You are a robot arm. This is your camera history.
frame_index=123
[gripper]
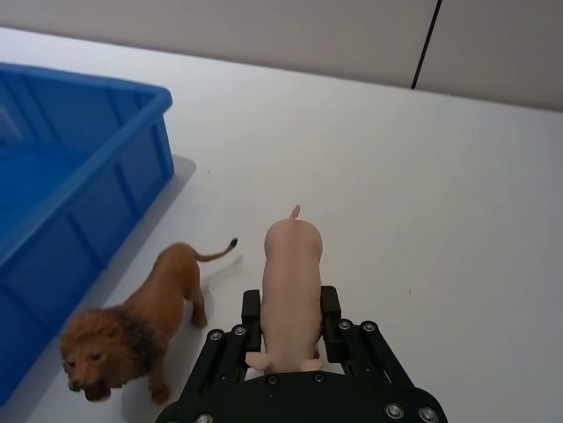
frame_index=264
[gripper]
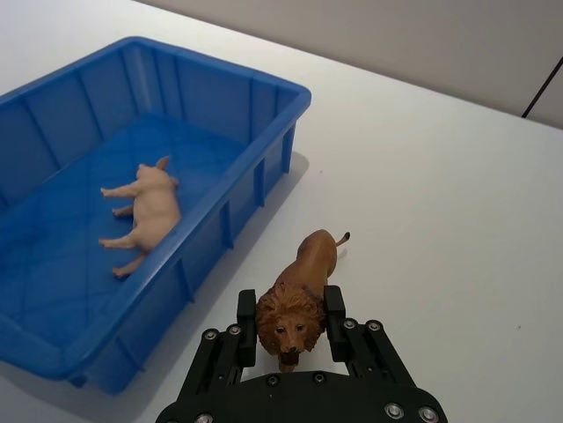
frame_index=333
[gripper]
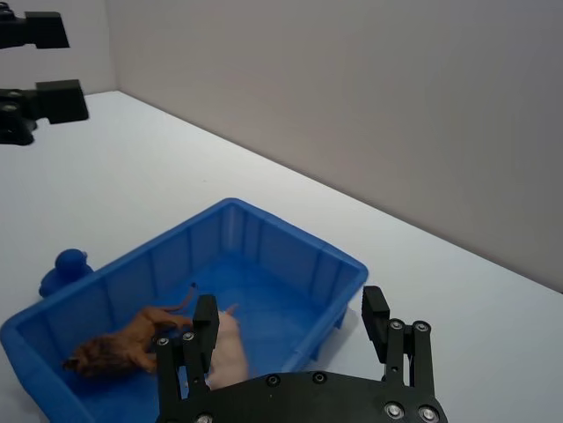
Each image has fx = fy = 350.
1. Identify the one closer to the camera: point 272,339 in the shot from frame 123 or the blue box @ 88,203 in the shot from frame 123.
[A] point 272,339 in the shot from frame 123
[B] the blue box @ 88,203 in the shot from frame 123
[A] point 272,339 in the shot from frame 123
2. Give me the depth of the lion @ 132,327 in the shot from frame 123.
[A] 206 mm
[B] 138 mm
[B] 138 mm
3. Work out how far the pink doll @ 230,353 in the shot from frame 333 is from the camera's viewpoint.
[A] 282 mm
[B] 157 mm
[A] 282 mm
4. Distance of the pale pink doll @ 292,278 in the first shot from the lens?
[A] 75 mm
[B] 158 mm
[B] 158 mm
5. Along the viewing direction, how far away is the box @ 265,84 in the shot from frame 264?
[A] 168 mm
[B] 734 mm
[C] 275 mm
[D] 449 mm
[C] 275 mm
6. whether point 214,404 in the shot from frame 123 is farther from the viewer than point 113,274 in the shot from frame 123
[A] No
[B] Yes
[A] No
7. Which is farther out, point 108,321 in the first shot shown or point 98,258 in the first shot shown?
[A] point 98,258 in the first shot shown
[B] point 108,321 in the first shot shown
[A] point 98,258 in the first shot shown
